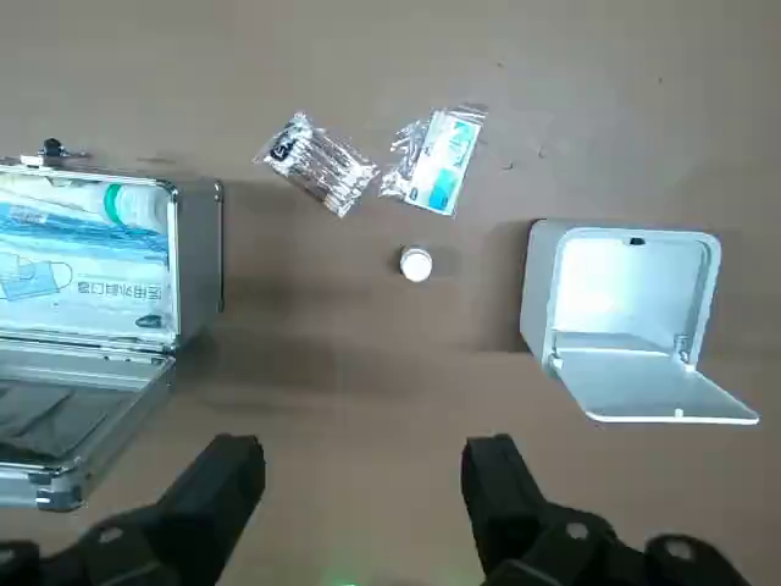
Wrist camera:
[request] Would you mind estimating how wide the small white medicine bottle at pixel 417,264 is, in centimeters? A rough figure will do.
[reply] 3 cm.
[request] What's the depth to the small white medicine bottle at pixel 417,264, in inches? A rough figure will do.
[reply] 19 in.
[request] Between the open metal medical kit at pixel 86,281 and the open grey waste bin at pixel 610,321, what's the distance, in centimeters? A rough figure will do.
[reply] 58 cm.
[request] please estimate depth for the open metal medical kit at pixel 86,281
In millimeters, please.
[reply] 497 mm.
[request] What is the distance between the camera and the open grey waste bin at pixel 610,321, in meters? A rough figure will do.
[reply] 0.55 m.
